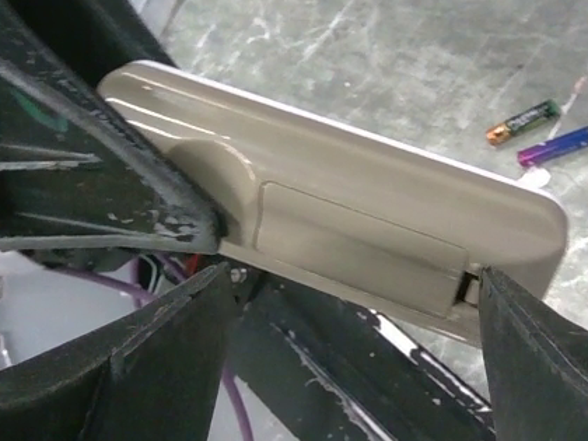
What's the range from the camera to the spot at (234, 175)? Measure in millimetres.
Answer:
161 mm
What's the range from the camera to the spot at (37, 74)? Measure in millimetres.
Answer:
156 mm
What's the range from the camera to the spot at (192, 210)? Measure in millimetres.
Answer:
162 mm
What's the range from the camera to the spot at (584, 230)? Measure in millimetres.
Answer:
313 mm
